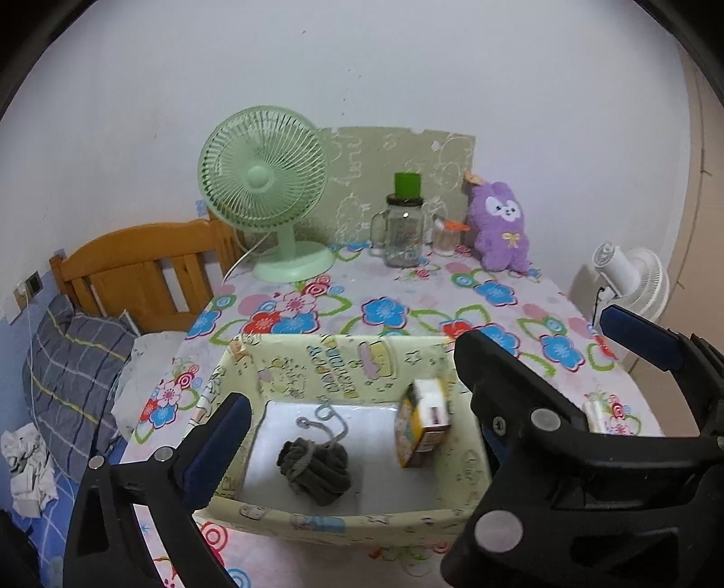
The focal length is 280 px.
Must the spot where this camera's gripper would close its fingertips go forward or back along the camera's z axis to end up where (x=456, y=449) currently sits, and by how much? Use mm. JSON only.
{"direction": "forward", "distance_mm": 40}

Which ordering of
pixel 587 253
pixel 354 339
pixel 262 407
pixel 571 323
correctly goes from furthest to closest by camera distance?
pixel 587 253 > pixel 571 323 > pixel 262 407 > pixel 354 339

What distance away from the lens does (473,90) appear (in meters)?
0.443

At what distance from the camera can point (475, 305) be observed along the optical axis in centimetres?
44.7

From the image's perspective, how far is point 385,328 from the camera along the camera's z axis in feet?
1.316

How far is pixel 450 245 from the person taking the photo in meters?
0.599

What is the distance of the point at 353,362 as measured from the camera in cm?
24.4

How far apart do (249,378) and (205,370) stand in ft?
0.452

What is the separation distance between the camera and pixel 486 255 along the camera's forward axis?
551mm

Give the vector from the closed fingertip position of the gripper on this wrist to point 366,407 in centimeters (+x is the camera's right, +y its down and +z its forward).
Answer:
(0.2, 5.9, 14.4)

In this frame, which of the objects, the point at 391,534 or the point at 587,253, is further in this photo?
the point at 587,253

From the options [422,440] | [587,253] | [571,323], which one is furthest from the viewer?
[587,253]

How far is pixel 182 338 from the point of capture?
490mm

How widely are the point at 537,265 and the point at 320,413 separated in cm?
75.5

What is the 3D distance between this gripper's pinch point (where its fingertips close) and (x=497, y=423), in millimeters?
76

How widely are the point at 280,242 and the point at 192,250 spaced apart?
0.955ft

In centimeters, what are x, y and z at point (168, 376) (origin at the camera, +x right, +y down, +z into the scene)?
(-27.5, 8.5, 31.1)

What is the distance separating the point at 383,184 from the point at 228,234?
0.387 meters

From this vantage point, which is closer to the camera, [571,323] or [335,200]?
[571,323]

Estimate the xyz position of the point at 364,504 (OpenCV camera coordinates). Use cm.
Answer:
(0.0, 15.9, 19.7)

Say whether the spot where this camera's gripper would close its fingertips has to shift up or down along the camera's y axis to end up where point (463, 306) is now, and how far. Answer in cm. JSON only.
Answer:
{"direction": "up", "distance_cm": 5.1}

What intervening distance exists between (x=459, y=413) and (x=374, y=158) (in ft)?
1.857

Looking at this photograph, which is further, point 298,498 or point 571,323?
point 571,323

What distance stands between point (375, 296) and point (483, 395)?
0.405m

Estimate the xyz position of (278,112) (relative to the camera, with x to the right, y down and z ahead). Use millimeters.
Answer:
(-126, -298, 313)

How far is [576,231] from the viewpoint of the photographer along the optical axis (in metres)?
0.640

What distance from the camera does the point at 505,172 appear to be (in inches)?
22.05
